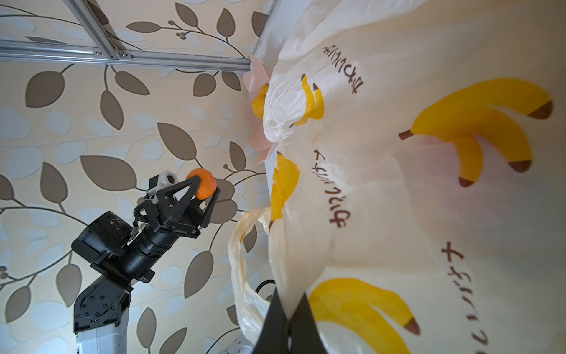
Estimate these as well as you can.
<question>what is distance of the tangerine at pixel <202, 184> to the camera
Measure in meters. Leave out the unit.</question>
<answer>0.388</answer>
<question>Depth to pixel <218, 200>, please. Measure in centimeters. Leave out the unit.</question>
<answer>77.3</answer>
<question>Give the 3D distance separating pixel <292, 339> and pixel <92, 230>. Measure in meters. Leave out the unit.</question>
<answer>0.429</answer>
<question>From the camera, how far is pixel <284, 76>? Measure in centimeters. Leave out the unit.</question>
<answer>21.2</answer>
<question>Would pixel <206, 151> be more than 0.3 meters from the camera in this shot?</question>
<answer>yes</answer>
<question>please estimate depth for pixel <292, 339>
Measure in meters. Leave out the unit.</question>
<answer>0.064</answer>
